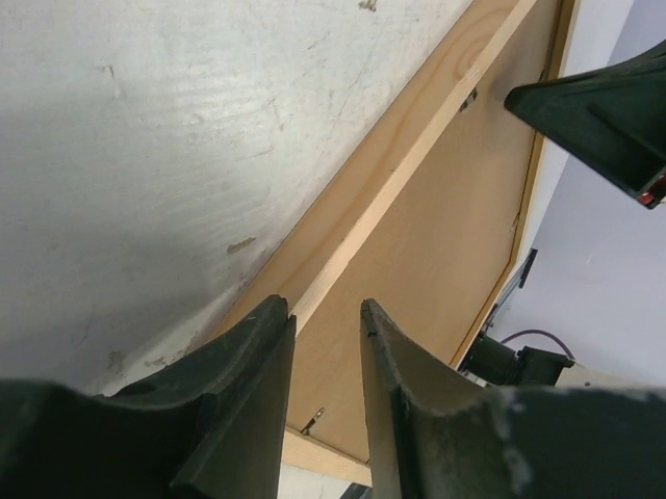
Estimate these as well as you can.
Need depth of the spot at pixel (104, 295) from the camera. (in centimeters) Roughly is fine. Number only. 11
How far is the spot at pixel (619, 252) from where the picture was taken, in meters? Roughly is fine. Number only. 0.78
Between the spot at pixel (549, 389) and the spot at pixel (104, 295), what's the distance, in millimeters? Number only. 110
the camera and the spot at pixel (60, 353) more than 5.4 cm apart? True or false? true
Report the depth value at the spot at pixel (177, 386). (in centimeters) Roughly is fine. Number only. 7
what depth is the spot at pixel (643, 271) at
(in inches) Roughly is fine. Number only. 30
